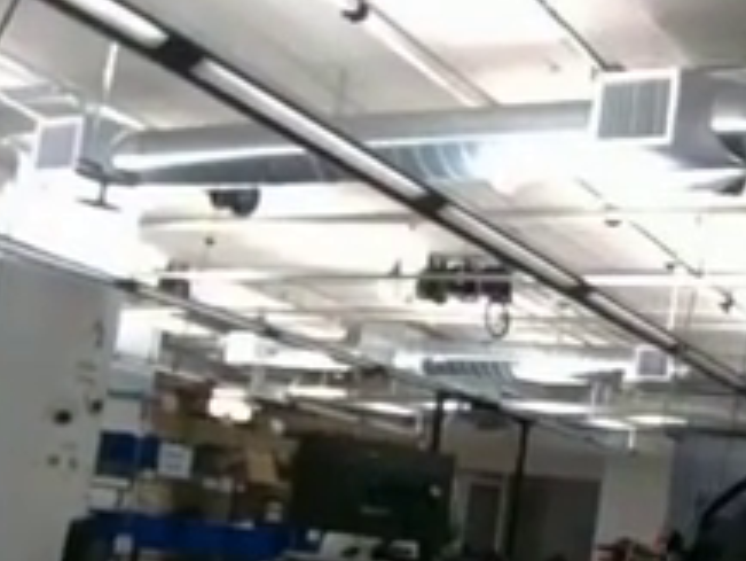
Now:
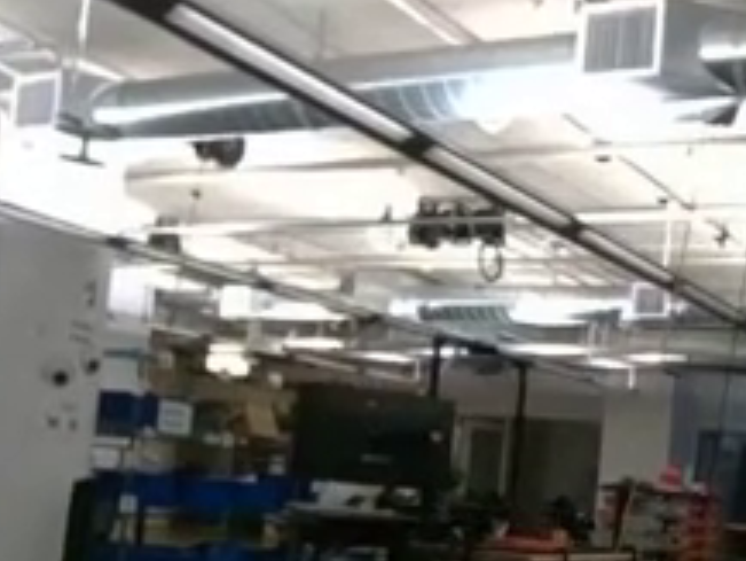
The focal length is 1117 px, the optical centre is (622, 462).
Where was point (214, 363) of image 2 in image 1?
[217, 407]
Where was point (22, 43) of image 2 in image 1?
[47, 88]
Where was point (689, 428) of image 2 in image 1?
[687, 492]
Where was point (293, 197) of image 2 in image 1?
[305, 248]
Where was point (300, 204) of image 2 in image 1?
[311, 255]
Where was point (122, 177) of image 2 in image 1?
[136, 221]
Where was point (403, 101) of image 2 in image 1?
[418, 159]
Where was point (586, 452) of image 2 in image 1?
[583, 512]
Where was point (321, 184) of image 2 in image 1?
[333, 236]
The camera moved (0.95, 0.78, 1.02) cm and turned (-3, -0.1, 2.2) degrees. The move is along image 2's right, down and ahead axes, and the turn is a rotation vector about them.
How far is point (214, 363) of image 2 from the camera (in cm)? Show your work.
Match in image 1: (217, 407)
Lens distortion: small
Corrected for the turn = (217, 407) rotated by (3, 0.1, -2.2) degrees = (215, 364)
Shift in x = 215 - 214 = 1 px, too small to triangulate
Depth by eye: about 633.3 cm
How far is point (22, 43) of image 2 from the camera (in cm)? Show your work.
Match in image 1: (47, 88)
Lens distortion: too large to triangulate
Depth by eye: about 531.2 cm
